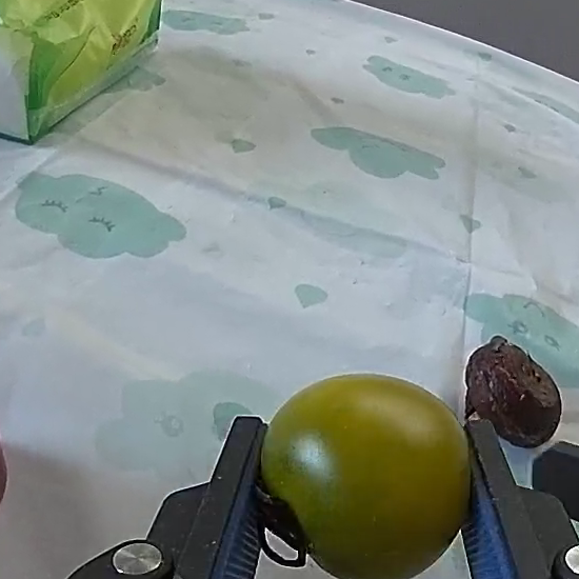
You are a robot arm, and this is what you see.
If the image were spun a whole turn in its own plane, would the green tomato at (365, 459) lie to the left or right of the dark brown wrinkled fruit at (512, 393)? left
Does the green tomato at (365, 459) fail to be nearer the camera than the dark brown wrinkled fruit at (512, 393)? no
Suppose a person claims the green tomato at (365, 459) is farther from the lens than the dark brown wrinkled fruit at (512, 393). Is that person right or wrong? wrong
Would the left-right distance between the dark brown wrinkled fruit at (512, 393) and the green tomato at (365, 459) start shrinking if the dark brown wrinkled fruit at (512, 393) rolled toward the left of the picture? yes
